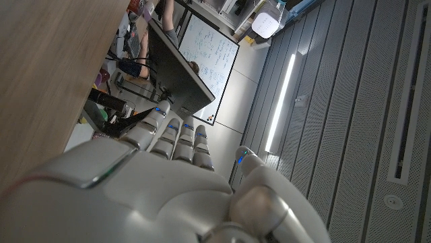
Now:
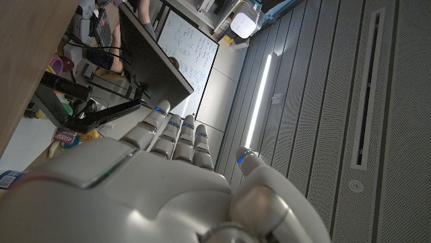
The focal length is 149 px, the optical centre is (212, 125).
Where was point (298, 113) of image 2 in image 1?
[325, 117]
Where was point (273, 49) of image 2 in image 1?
[298, 48]
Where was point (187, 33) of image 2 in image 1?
[208, 36]
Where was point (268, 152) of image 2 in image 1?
[289, 157]
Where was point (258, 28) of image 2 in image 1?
[282, 26]
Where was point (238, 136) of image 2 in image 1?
[258, 139]
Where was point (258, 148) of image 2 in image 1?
[278, 153]
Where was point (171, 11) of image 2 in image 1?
[193, 15]
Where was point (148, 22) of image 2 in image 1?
[172, 28]
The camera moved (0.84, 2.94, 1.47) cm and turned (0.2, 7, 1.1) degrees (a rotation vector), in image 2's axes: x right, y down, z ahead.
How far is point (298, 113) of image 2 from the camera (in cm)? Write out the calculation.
Match in image 1: (325, 117)
Lens distortion: small
With the camera's turn undone = (325, 117) rotated by (-0.2, -7, -1.1) degrees = (298, 116)
Disparity in y = 116 - 113 = 3 px, too small to triangulate
Depth: about 153.1 cm
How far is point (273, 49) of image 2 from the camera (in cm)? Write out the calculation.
Match in image 1: (298, 48)
Lens distortion: small, but non-square pixels can throw off triangulation
Depth: about 220.6 cm
